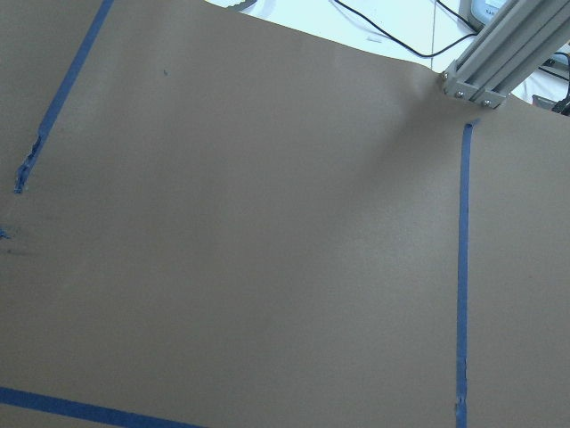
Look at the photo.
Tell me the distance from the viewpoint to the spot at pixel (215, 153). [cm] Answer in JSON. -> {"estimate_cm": 38.5}
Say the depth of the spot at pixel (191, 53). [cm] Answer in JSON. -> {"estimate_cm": 41.8}
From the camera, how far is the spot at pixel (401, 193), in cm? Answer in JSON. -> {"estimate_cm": 41.1}
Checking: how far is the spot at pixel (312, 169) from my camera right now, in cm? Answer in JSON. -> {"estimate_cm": 40.0}
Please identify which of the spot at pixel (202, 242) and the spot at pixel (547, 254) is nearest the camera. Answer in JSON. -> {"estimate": "spot at pixel (202, 242)"}
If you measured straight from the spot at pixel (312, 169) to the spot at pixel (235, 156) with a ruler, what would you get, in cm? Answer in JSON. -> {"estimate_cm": 7.4}
